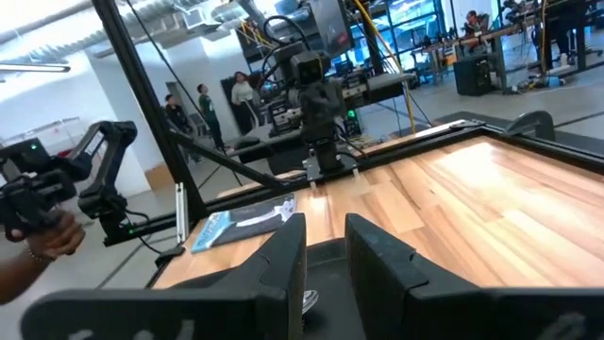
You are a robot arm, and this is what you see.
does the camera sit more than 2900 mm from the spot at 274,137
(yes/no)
no
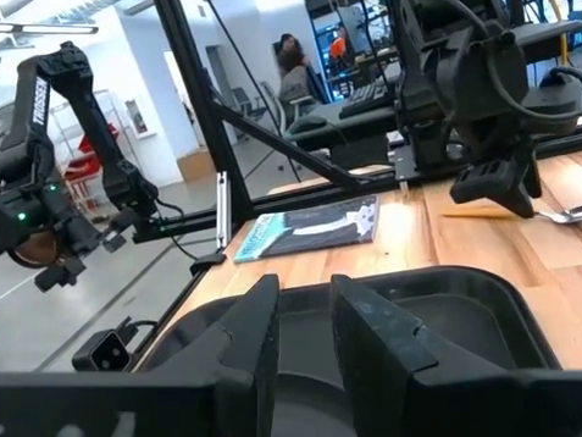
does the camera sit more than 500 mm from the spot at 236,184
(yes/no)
yes
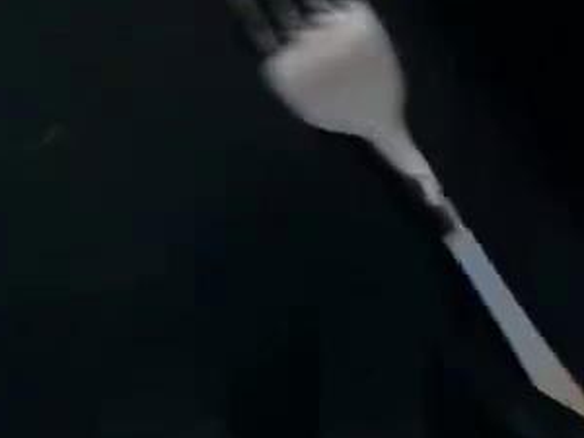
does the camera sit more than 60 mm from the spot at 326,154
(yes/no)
yes
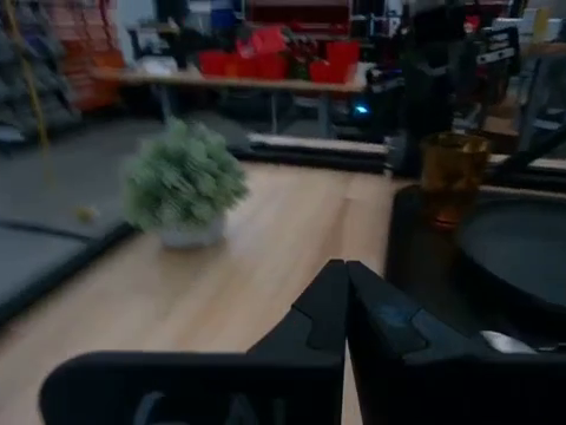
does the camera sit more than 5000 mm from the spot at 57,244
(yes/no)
no
